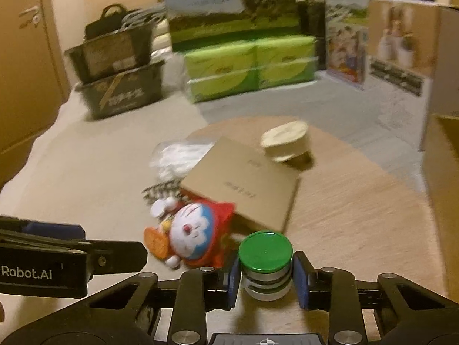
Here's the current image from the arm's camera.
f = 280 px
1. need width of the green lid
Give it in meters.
0.026m
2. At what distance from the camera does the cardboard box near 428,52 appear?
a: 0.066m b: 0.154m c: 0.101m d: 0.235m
d
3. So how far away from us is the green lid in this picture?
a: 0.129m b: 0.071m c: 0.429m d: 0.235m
a
